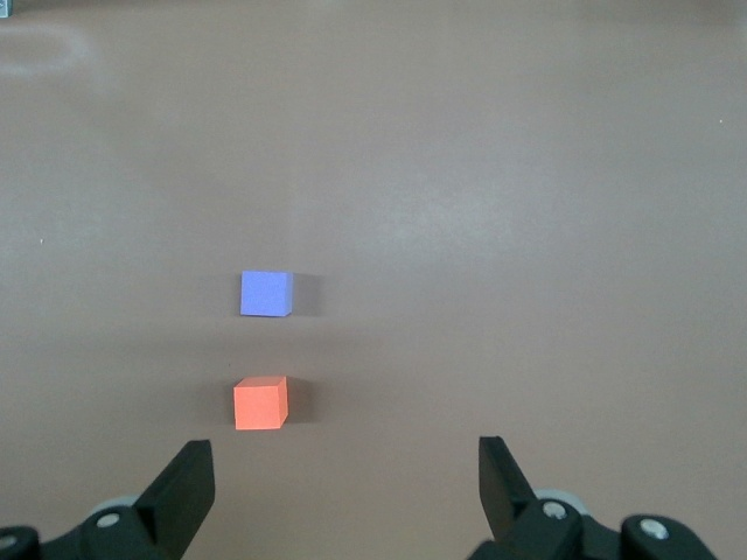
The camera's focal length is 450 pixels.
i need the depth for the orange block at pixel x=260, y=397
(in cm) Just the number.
62.5

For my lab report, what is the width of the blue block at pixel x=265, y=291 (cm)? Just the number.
6.8

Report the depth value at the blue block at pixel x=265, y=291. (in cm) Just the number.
62.1

